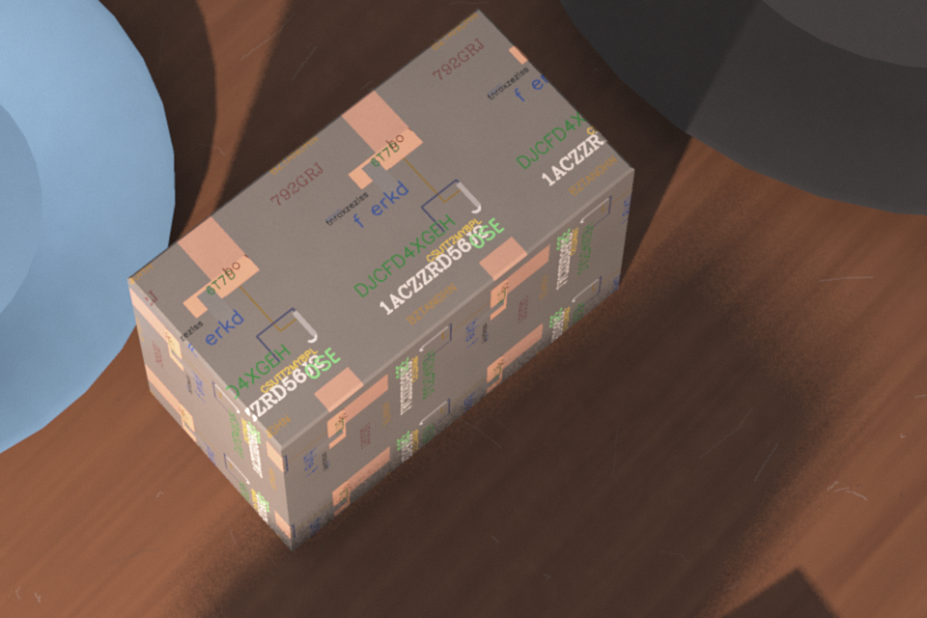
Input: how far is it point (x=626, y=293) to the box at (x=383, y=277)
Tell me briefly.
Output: Point (x=626, y=293) and the box at (x=383, y=277) are 11.2 cm apart.
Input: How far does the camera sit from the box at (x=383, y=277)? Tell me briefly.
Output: From where the picture was taken, the box at (x=383, y=277) is about 89.6 cm away.
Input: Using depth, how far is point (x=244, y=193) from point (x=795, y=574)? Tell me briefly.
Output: The distance of point (x=244, y=193) from point (x=795, y=574) is about 18.7 cm.
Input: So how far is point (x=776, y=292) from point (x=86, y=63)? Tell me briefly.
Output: Measured point to point, point (x=776, y=292) and point (x=86, y=63) are 20.7 cm apart.
